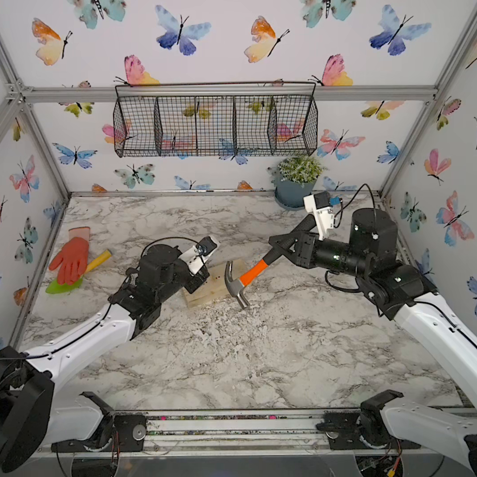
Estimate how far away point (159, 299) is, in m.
0.658
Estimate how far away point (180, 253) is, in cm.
73.2
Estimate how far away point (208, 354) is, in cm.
87.1
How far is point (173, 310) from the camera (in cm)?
94.6
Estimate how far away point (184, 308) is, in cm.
95.4
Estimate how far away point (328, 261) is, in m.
0.612
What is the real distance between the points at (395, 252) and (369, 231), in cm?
6.4
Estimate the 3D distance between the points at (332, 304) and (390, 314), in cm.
44.8
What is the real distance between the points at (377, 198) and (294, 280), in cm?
51.0
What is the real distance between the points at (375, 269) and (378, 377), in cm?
44.2
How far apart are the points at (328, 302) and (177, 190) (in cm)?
66.4
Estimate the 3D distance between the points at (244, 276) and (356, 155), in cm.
69.6
